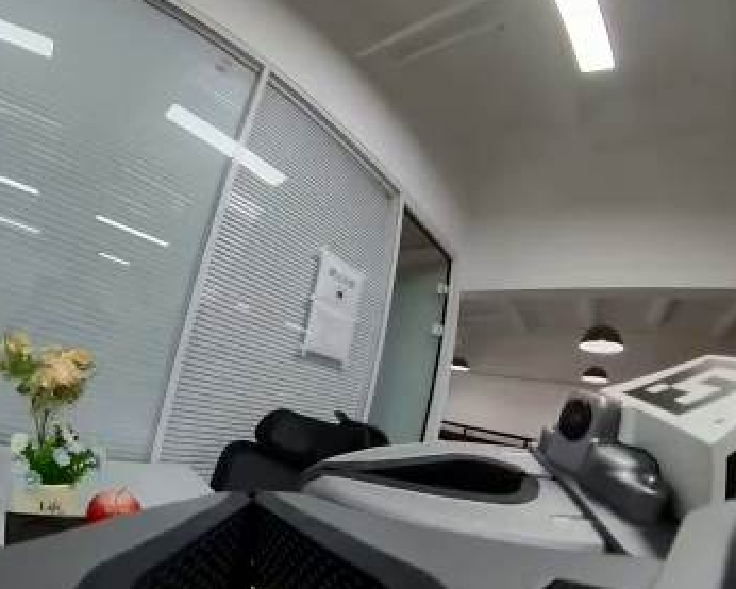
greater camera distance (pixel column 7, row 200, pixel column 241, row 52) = pixel column 241, row 52
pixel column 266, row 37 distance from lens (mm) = 1311
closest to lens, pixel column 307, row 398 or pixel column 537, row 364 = pixel column 307, row 398
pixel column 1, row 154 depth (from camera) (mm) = 466
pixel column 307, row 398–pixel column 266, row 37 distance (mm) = 1734
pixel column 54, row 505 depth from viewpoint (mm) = 300
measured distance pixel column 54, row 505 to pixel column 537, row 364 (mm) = 5376
